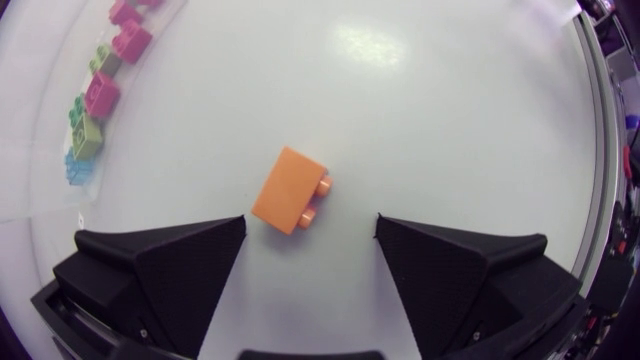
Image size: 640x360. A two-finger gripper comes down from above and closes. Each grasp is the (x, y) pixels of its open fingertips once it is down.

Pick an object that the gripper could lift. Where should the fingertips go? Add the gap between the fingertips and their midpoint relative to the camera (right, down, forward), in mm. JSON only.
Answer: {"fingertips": [[259, 168], [341, 213]], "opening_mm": 48, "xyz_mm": [-6, 14, 112]}

